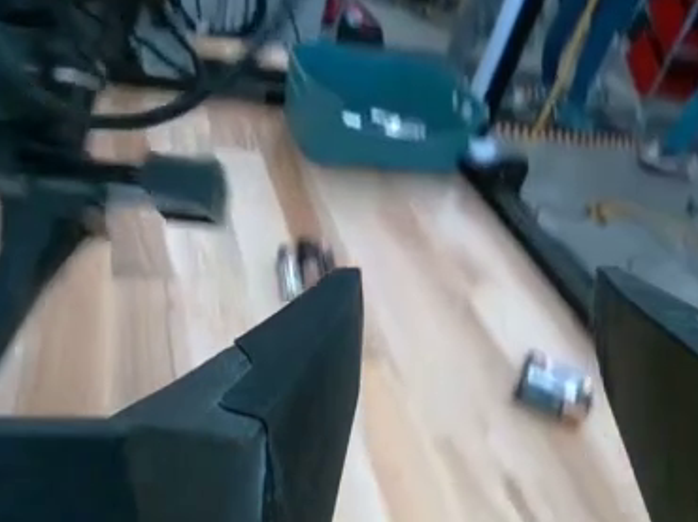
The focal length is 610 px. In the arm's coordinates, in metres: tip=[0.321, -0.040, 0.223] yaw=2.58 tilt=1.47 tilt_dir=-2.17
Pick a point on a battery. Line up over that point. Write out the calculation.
Battery: at (551, 387)
Spot straight below the gripper: below the picture
Offset right in the picture ≈ 0.149 m
Offset up in the picture ≈ 0.226 m
Picture right, in the arm's axes = (cos(yaw), sin(yaw)) = (cos(2.58), sin(2.58)) = (-0.846, 0.533)
Picture up, in the arm's axes = (-sin(yaw), cos(yaw)) = (-0.533, -0.846)
Move = offset right · picture right + offset up · picture up = 0.149 · (-0.846, 0.533) + 0.226 · (-0.533, -0.846) = (-0.247, -0.112) m
New position = tip + move = (0.321, -0.040) + (-0.247, -0.112) = (0.074, -0.152) m
Length of the move = √((-0.247)² + (-0.112)²) = 0.271 m
Lined up already (within 0.02 m)? 0.271 ≥ 0.02, so no
